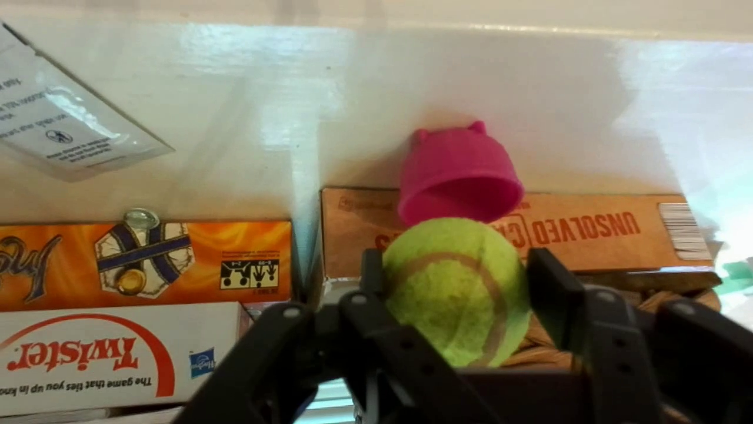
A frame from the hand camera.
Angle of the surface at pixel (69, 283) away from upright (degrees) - 3 deg
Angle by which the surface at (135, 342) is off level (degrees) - 88 deg
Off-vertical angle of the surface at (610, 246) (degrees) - 2 deg
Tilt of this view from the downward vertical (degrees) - 64 deg
